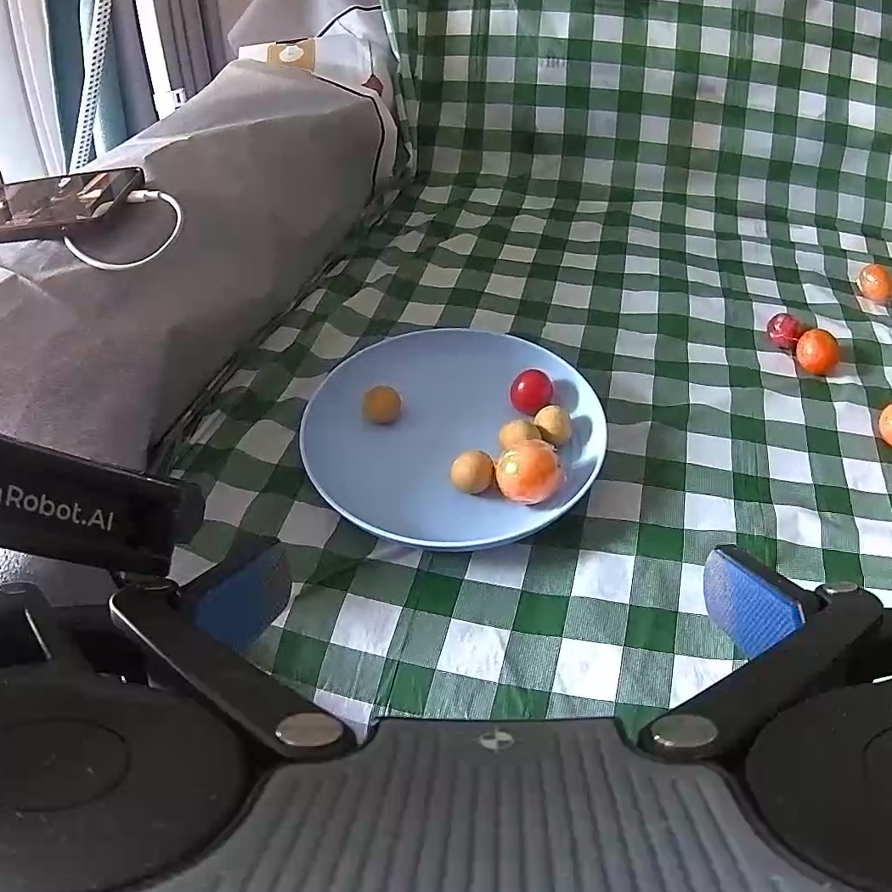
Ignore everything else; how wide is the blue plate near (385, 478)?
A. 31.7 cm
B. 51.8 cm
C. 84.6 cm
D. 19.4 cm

D. 19.4 cm

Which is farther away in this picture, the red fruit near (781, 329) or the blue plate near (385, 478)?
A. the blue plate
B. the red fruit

B. the red fruit

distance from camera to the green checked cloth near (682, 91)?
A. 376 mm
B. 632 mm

B. 632 mm

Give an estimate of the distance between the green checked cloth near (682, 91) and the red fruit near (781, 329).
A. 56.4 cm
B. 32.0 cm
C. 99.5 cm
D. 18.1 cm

B. 32.0 cm

